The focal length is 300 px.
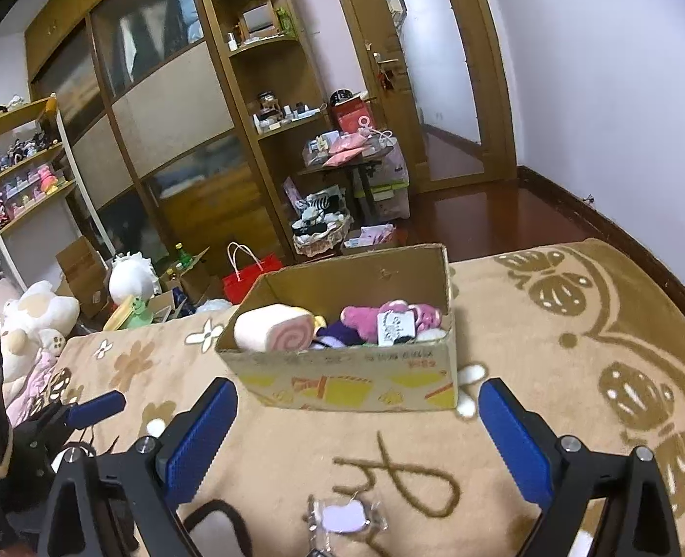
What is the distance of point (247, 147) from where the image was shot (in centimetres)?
121.9

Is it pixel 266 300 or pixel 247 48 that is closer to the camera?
pixel 266 300

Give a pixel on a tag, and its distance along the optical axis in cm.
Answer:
(389,320), 31.7 cm

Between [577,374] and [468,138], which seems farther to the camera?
[468,138]

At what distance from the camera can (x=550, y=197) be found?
148.7 cm

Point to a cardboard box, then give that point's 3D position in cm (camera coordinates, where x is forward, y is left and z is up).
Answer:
(350, 376), at (26.4, -0.7, -8.9)

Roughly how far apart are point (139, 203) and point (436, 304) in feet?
5.861

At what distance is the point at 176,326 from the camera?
0.588 metres

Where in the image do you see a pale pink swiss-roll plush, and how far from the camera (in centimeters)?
(273, 334), 27.8 centimeters

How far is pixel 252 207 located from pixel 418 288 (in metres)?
1.279

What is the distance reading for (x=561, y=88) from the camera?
1.000 metres

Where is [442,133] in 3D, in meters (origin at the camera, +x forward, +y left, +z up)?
(1.755, -0.647, 0.968)

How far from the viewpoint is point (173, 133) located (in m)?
1.169

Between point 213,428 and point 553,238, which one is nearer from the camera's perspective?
point 213,428

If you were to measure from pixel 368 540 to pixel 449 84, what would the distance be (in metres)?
2.108

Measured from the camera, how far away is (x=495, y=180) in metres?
1.857

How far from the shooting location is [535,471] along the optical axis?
5.6 cm

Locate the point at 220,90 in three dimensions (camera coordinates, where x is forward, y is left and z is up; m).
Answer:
(1.070, 0.547, 0.840)

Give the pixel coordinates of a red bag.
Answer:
(250, 276)

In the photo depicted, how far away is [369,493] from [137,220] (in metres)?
1.954

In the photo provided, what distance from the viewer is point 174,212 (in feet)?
4.848
